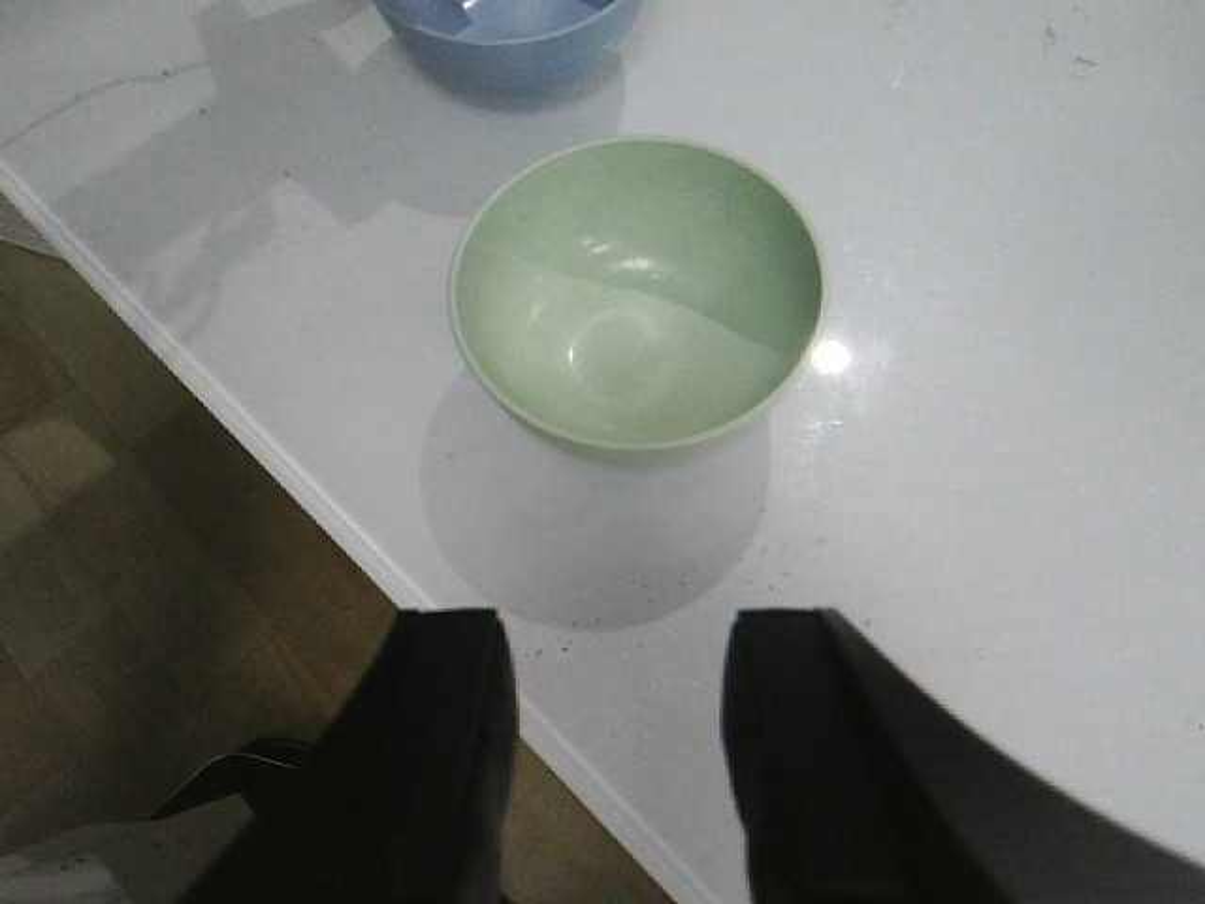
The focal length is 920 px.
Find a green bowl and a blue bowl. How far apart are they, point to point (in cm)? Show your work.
Green bowl: at (637, 283), depth ≈ 38.9 cm
Blue bowl: at (479, 46), depth ≈ 39.3 cm
Difference across the image ≈ 12.0 cm
Depth difference = 39.3 − 38.9 = 0.4 cm
Distance = √(difference across the image² + depth difference²) = √(12.0² + 0.4²) = 12.0 cm
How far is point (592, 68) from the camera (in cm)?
43.1
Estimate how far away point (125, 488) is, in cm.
127.4
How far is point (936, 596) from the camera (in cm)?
34.6
